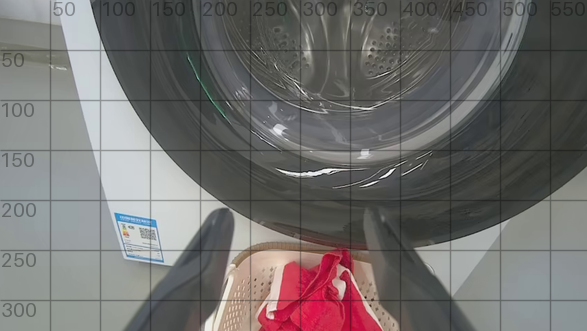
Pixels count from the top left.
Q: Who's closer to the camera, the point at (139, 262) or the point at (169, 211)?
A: The point at (169, 211)
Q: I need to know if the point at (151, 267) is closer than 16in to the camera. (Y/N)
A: N
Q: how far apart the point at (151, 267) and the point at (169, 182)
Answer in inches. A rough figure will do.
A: Approx. 8in
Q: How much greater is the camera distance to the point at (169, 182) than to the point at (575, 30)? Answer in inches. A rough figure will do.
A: Approx. 6in
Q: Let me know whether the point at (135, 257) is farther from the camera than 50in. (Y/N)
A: N
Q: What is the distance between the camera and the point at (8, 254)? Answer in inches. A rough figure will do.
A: Approx. 22in
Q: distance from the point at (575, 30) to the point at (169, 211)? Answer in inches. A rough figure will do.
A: Approx. 21in
